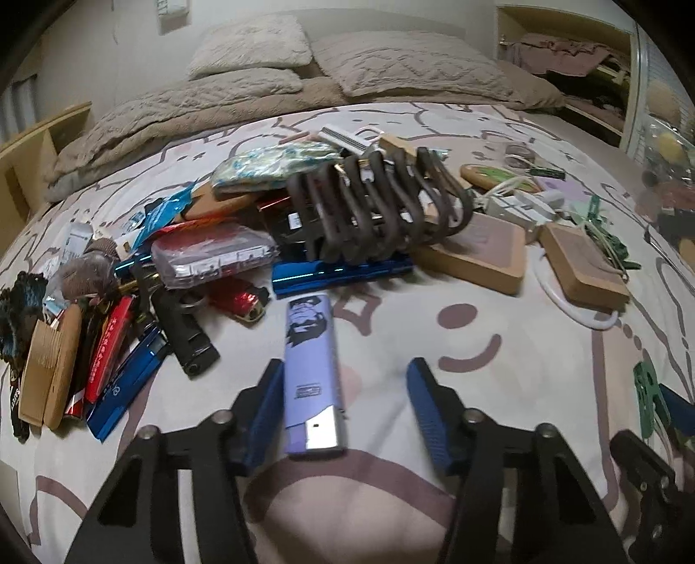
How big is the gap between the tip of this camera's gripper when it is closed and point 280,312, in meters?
0.04

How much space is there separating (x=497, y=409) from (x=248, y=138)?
506 millimetres

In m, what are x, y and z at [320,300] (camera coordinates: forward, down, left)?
(0.130, 0.001, 0.012)

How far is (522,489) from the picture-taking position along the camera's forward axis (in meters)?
0.05

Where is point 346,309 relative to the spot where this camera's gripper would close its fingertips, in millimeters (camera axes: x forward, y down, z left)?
(6, -28, -1)

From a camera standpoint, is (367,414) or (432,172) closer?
(367,414)

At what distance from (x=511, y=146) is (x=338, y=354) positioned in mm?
383

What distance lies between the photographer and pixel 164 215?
0.554 ft

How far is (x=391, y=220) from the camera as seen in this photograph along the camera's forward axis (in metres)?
0.13

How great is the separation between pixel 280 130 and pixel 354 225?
393 mm

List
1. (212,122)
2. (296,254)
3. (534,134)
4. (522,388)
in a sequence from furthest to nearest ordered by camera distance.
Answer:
(212,122)
(534,134)
(296,254)
(522,388)

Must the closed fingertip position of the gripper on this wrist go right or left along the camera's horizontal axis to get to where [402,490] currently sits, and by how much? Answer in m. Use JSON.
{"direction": "right", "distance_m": 0.021}

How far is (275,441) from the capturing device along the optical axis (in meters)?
0.09

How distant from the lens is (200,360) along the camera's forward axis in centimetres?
11.8

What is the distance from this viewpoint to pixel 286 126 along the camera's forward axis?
0.42 metres

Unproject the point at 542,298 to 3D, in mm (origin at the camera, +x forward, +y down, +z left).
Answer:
(131, 1, -121)

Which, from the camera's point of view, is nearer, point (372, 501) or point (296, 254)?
point (372, 501)

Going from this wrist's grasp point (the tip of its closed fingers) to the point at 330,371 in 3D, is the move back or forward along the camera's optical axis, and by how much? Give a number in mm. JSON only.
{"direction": "back", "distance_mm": 25}

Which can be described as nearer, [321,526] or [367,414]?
[321,526]

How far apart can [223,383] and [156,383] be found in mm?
44

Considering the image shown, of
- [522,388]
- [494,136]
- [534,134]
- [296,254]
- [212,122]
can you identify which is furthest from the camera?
[212,122]

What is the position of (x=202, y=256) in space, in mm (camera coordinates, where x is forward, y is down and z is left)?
(129, -23, 77)

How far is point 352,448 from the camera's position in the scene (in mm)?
91

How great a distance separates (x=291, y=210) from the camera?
0.18 m

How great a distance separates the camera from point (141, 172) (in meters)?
0.38

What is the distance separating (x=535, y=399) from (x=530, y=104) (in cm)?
112.1

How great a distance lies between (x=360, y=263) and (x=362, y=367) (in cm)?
5.5
